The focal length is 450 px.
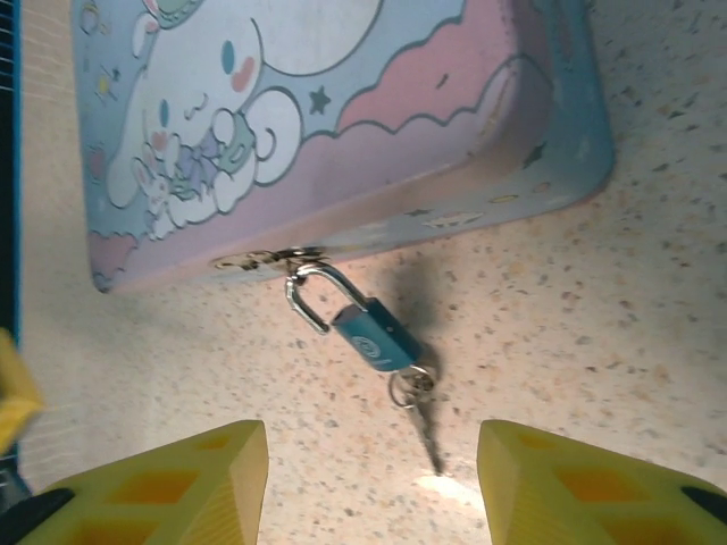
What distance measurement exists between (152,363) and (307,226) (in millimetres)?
260

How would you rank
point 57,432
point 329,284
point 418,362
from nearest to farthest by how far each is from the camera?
point 418,362, point 329,284, point 57,432

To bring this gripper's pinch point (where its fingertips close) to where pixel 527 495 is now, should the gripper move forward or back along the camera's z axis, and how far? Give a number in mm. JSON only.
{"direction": "back", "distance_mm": 27}

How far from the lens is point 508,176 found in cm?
7.9

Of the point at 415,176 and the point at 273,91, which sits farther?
the point at 273,91

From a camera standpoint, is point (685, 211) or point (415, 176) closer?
point (415, 176)

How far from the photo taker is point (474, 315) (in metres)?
0.148

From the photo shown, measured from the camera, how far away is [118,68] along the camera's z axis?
150 millimetres

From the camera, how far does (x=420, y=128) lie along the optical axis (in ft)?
0.235

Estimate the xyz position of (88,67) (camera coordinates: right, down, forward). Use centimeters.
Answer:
(-10.6, -8.0, 16.8)

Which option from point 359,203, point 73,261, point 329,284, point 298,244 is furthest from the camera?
point 73,261

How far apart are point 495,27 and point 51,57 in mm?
549

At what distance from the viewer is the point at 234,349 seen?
0.786ft

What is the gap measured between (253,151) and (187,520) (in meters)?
0.075

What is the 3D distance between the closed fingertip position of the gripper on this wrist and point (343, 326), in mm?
58

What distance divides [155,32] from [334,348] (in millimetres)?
129

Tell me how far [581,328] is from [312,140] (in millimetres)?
91

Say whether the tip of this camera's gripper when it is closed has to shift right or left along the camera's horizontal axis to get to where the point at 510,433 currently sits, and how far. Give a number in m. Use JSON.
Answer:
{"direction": "right", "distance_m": 0.025}

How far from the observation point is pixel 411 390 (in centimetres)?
16.4

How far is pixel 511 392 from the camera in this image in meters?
0.139

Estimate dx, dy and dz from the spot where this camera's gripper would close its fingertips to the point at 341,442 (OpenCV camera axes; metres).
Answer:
(-0.011, 0.036, 0.095)

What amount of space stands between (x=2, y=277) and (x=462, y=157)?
0.732m

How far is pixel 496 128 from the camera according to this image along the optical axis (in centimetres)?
6.5

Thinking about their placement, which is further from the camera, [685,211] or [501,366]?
[501,366]

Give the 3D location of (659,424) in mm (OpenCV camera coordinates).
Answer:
(76, 38, 114)

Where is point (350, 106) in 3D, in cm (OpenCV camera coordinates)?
(-0.3, -3.1, 8.2)

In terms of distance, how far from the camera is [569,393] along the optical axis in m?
0.128
